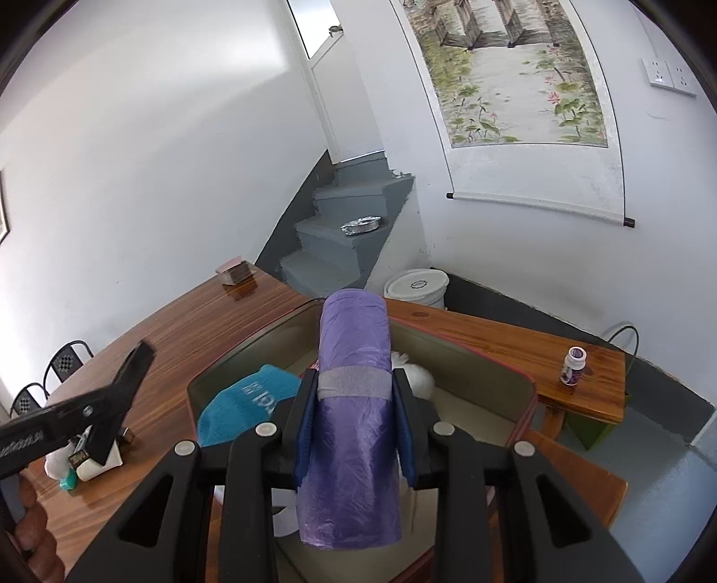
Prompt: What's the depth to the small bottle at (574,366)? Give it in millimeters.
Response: About 441 millimeters from the camera.

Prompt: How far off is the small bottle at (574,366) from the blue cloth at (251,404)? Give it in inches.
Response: Close to 24.0 inches.

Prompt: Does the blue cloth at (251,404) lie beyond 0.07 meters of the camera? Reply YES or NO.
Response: YES

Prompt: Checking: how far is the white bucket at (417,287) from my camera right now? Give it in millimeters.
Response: Looks like 1249 millimeters.

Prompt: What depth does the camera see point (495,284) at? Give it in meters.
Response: Estimated at 1.129 meters.

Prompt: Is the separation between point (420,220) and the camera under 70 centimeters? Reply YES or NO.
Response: NO

